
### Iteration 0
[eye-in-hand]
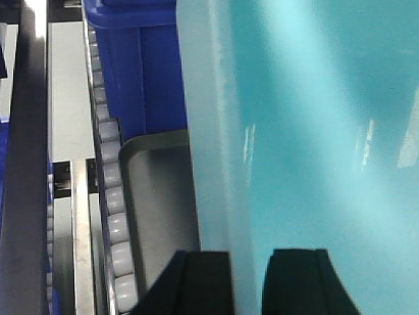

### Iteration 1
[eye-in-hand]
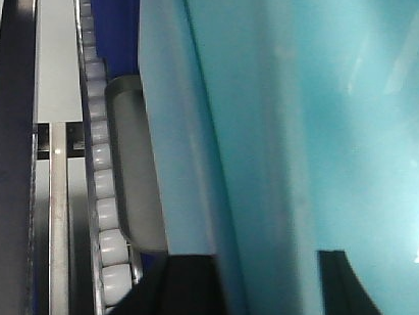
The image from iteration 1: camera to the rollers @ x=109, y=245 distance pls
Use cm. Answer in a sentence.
The camera's distance to the rollers @ x=109, y=245 comes out to 45.5 centimeters.
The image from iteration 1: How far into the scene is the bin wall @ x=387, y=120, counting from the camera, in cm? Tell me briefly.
The depth at the bin wall @ x=387, y=120 is 21.2 centimeters.
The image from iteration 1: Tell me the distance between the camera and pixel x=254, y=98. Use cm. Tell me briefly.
Looking through the camera, pixel x=254, y=98 is about 8.3 centimeters away.
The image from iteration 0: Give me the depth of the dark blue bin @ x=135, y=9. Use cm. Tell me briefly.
The dark blue bin @ x=135, y=9 sits 44.9 centimeters from the camera.
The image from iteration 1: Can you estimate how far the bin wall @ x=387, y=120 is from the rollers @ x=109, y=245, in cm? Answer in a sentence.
The rollers @ x=109, y=245 and the bin wall @ x=387, y=120 sit about 30.7 centimeters from each other.
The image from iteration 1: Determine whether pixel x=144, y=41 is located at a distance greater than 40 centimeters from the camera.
no
